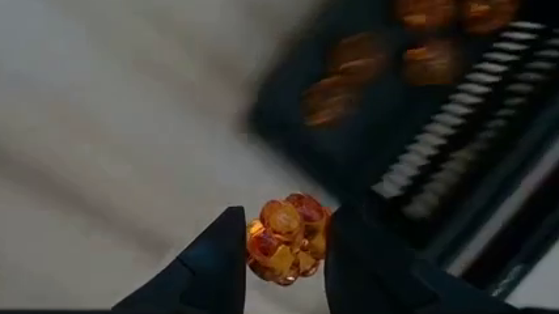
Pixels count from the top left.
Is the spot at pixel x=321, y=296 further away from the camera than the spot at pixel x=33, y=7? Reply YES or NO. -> YES
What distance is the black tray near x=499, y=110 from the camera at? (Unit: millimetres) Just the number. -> 230
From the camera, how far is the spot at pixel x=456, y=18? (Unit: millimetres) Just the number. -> 234
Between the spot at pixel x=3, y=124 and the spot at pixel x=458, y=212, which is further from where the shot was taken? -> spot at pixel x=458, y=212
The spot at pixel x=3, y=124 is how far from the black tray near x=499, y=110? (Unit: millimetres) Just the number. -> 241
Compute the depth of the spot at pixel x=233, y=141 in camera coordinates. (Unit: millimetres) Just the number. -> 215
